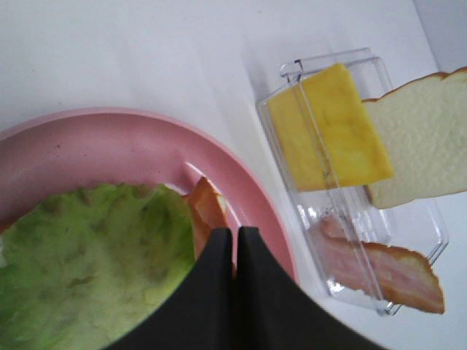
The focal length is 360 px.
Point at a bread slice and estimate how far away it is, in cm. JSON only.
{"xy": [419, 119], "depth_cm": 30.7}
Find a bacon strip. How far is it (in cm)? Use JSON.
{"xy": [406, 277], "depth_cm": 23.2}
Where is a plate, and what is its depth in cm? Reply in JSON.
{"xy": [55, 153], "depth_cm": 17.9}
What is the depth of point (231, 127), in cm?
27.1
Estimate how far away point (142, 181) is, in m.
0.21
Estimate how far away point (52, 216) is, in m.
0.16
